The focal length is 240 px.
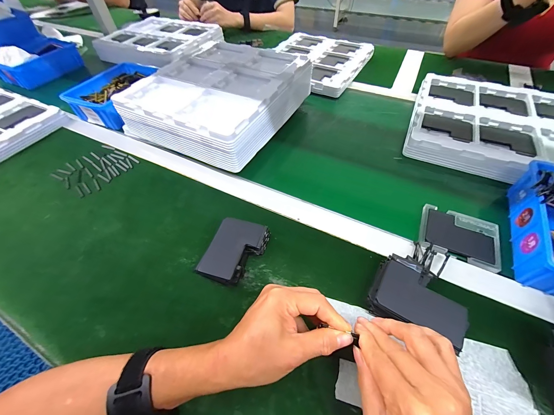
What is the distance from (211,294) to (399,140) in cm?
45.8

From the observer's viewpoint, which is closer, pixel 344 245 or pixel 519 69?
pixel 344 245

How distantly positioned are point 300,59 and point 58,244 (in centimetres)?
55.2

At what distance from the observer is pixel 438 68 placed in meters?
0.68

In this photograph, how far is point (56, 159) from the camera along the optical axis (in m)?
0.49

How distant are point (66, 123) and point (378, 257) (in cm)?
70.1

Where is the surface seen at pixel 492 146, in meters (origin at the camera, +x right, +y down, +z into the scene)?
(0.391, -0.112, 0.436)

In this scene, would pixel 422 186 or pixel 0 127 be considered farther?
pixel 0 127

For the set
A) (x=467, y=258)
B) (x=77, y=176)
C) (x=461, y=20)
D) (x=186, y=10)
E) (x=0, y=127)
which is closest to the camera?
(x=467, y=258)

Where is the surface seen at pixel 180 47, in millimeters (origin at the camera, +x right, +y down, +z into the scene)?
(-275, -454, 685)

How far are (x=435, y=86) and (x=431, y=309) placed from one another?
53.0 cm

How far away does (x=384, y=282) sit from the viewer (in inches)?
11.03

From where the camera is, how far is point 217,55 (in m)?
0.57

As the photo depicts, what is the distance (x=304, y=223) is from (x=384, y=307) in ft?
0.53

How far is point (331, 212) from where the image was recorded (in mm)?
390

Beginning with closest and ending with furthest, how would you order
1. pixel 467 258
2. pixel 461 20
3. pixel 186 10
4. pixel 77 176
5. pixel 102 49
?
pixel 467 258, pixel 77 176, pixel 461 20, pixel 102 49, pixel 186 10

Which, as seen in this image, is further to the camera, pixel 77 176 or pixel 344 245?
pixel 77 176

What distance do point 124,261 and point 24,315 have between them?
120 millimetres

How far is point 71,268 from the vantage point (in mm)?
335

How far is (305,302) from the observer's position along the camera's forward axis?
219 millimetres

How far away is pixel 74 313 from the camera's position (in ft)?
0.99

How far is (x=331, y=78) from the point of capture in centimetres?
61.6

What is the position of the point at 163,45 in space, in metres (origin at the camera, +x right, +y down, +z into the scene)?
(-0.334, -0.480, 0.711)
